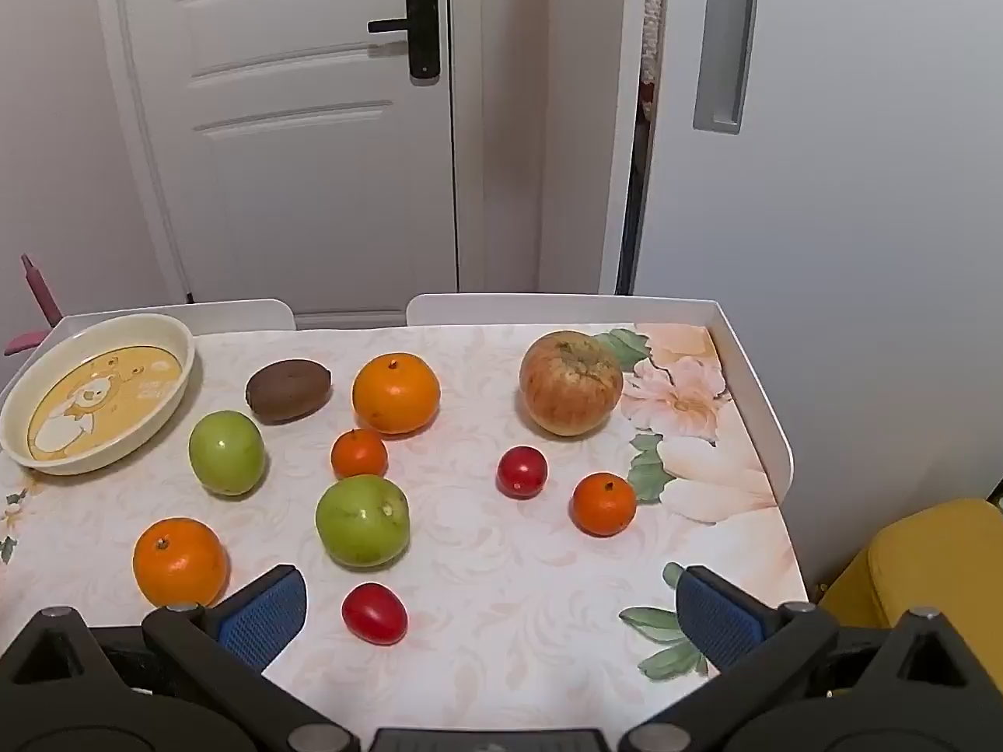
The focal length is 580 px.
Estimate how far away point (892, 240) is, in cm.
49.8
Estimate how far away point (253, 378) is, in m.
0.417
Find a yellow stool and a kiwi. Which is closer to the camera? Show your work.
Yellow stool: pixel (955, 557), depth ~ 67.4 cm
Kiwi: pixel (286, 389), depth ~ 41.0 cm
Compare the depths: 41.0 < 67.4
Closer to the camera: kiwi
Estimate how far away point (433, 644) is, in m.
0.301
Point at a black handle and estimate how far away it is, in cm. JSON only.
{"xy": [421, 24], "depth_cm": 97.9}
